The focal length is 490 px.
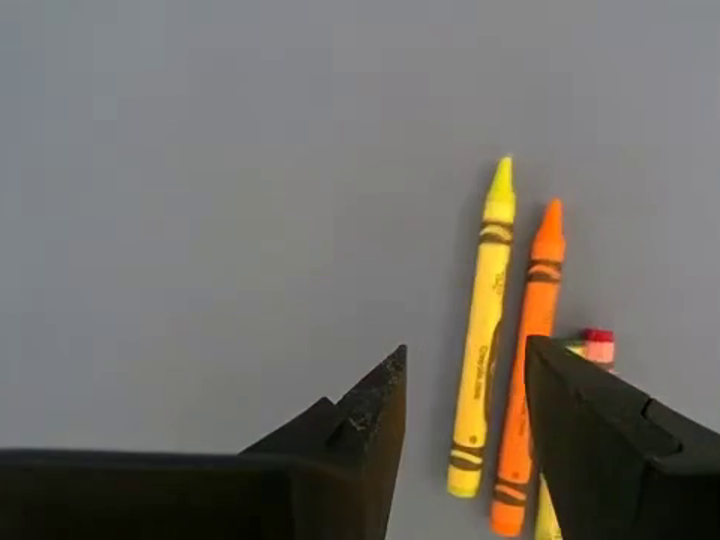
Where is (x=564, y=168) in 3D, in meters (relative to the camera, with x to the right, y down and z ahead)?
(0.061, -0.030, 0.139)

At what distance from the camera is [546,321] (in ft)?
0.430

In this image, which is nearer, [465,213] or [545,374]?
[545,374]

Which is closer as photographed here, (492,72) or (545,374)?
(545,374)

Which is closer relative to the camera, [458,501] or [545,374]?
[545,374]

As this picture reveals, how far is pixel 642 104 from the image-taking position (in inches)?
5.52

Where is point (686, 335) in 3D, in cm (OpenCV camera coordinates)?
(10.1, 2.0, 14.0)

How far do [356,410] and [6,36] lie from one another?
0.457 feet

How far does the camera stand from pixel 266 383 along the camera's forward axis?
5.41 inches

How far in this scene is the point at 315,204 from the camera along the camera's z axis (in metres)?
0.138

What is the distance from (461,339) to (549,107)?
0.242 ft

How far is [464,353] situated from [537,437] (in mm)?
49

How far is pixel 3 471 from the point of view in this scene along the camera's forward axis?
3.8 centimetres

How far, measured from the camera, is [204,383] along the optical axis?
13.7cm

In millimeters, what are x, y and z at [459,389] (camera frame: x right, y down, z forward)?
(29, 35, 138)

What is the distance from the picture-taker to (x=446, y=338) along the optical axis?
13.8 centimetres

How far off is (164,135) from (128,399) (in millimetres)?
72

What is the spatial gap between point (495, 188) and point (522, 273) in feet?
0.086

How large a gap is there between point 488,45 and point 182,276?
10.9cm

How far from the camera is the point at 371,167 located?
0.454ft

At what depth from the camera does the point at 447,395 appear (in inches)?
5.44
